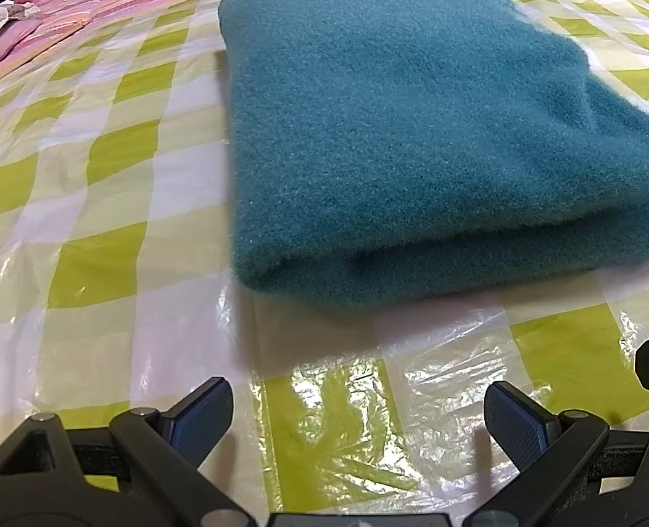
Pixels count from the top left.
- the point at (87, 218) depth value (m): 0.26
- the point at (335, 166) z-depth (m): 0.16
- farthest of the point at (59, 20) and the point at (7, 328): point at (59, 20)
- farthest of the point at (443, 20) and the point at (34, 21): point at (34, 21)
